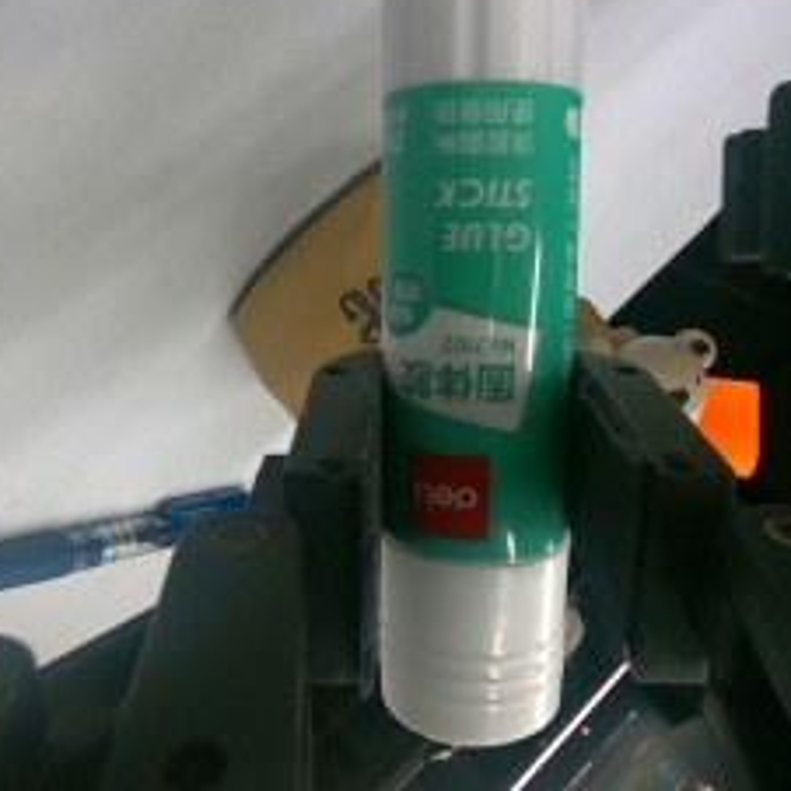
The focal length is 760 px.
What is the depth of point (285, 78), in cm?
15.5
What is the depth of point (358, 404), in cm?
8.1
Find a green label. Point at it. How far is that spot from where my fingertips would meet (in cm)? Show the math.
Where the fingertips would meet: at (468, 414), depth ≈ 11.2 cm
Green label: at (477, 134), depth ≈ 7.4 cm
Ahead = object depth − fingertip depth = 7.4 − 11.2 = -3.8 cm
Right of the fingertips ≈ -0.2 cm
Down from the fingertips ≈ -2.9 cm
Total distance = √(ahead² + right² + down²) = √((-3.8)² + (-0.2)² + (-2.9)²) = 4.8 cm
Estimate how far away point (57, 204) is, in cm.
13.5
